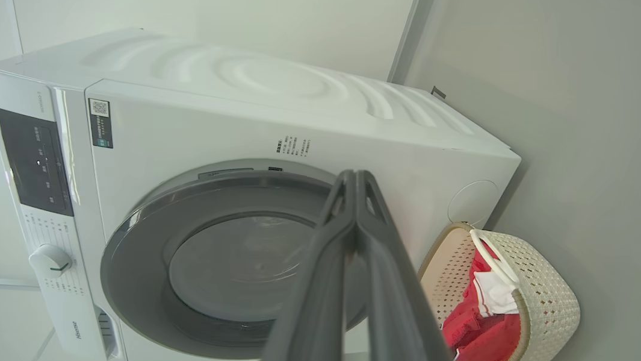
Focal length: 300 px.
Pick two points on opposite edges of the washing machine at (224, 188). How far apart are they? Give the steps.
True size ≈ 84.4 cm
Opposite edges: (24, 237), (479, 127)
Size in the image = √((479 - 24)² + (237 - 127)²) = 468 px
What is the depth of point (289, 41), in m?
0.973
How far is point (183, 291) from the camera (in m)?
0.529
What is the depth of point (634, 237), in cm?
35.3
